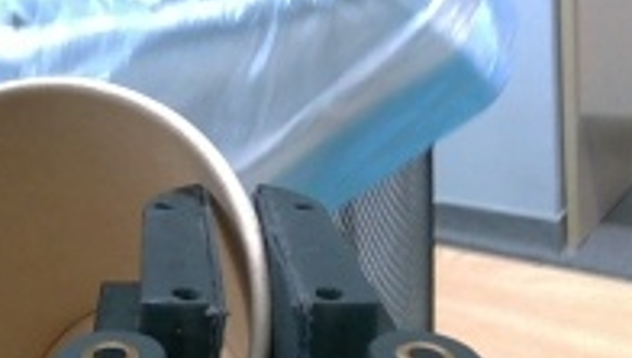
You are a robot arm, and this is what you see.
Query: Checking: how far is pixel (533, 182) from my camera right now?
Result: It's roughly 173.0 cm from the lens.
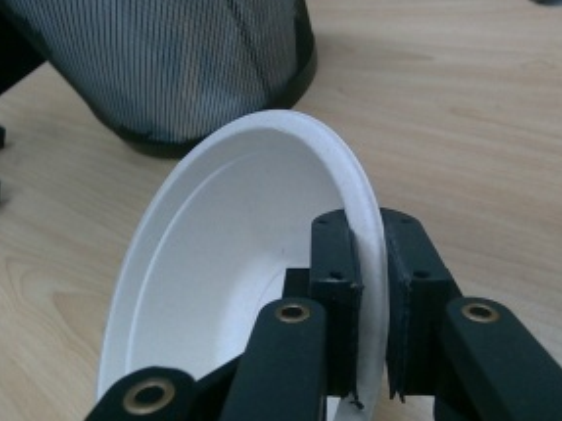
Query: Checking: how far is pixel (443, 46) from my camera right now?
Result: It's roughly 32.2 cm from the lens.
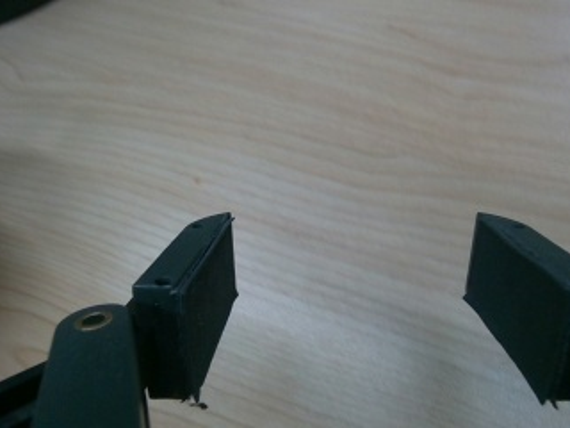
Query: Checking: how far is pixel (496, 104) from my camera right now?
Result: It's roughly 18.1 cm from the lens.
